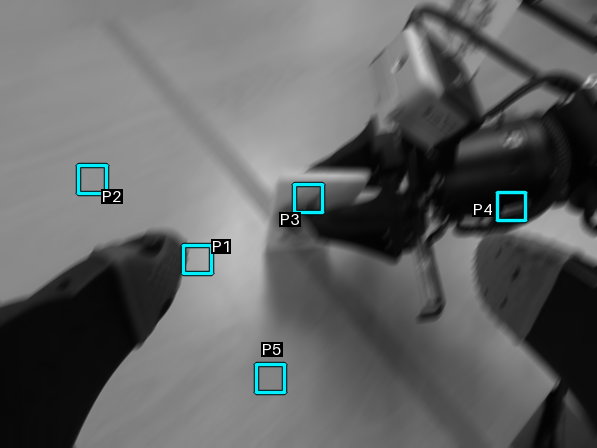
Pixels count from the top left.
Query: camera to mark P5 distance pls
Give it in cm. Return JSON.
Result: {"value_cm": 25.8}
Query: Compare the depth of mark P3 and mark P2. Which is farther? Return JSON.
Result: {"value": "mark P2"}
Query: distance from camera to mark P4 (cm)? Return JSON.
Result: {"value_cm": 20.6}
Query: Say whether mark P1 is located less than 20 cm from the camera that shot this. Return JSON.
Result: {"value": false}
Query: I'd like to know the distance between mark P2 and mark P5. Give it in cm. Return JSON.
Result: {"value_cm": 22.7}
